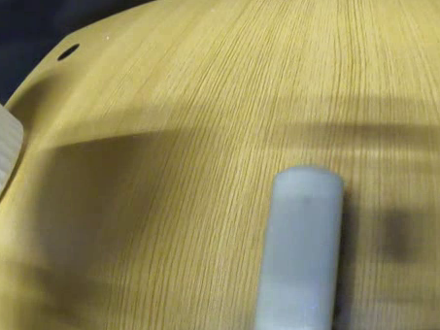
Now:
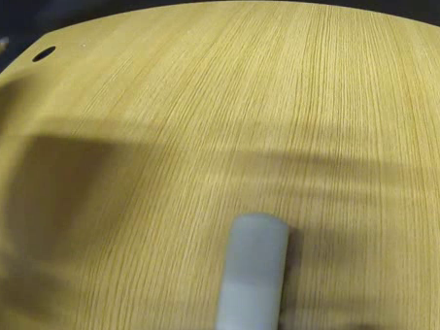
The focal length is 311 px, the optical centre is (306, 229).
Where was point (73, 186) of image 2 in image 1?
[104, 178]
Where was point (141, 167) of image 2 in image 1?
[172, 156]
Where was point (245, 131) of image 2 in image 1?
[283, 100]
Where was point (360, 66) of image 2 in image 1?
[399, 25]
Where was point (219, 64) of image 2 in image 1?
[246, 38]
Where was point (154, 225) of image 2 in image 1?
[191, 210]
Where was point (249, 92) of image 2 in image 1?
[282, 61]
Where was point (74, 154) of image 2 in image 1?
[103, 146]
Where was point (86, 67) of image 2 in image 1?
[109, 61]
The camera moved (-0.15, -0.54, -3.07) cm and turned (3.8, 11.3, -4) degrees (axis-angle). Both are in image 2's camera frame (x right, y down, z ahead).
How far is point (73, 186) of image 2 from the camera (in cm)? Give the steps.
In image 1: (104, 178)
Lens distortion: too large to triangulate
Estimated depth ≈ 22.0 cm
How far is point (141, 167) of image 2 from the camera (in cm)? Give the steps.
In image 1: (172, 156)
Lens distortion: too large to triangulate
Estimated depth ≈ 22.9 cm
